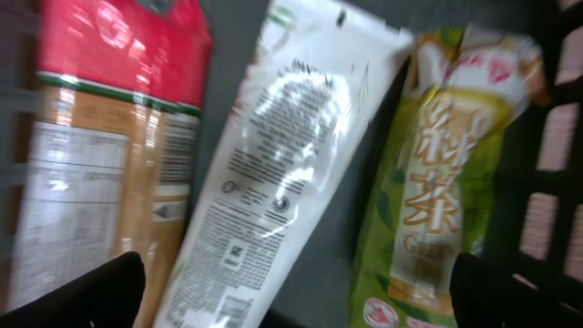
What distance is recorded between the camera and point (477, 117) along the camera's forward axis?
10.8cm

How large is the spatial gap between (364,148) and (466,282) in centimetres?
8.8

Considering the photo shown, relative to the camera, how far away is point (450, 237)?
0.352 feet

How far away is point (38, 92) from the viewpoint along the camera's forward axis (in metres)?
0.123

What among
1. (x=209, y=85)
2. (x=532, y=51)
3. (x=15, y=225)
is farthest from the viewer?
(x=209, y=85)

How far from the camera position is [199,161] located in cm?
17.4

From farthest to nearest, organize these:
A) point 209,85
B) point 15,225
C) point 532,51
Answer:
1. point 209,85
2. point 15,225
3. point 532,51

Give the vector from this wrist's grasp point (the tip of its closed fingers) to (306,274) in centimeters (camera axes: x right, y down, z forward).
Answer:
(0.9, 2.9, 7.3)

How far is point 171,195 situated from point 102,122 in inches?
1.90

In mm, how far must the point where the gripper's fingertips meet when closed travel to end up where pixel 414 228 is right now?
51

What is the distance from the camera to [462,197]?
0.110 meters

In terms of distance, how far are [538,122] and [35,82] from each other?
0.699ft

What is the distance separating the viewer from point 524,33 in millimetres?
139

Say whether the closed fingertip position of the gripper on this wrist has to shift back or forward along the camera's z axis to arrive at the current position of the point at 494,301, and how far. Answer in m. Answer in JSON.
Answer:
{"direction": "back", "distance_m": 0.026}

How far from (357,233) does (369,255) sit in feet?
0.110

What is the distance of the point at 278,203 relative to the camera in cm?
14.2

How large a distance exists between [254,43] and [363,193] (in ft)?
0.338

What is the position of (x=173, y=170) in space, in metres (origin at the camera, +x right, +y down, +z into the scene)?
(-0.062, 0.003, 0.155)

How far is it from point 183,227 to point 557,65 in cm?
19.3

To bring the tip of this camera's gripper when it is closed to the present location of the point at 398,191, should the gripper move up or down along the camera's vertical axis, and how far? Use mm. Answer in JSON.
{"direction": "up", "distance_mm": 23}

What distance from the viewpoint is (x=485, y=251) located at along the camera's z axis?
0.138 m

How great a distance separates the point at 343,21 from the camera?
148mm

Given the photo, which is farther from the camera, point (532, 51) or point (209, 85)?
point (209, 85)

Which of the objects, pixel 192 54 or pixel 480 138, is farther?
pixel 192 54

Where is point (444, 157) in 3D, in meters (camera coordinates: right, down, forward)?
(0.057, -0.003, 0.110)

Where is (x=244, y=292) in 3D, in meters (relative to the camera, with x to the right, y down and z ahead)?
(-0.023, 0.060, 0.139)
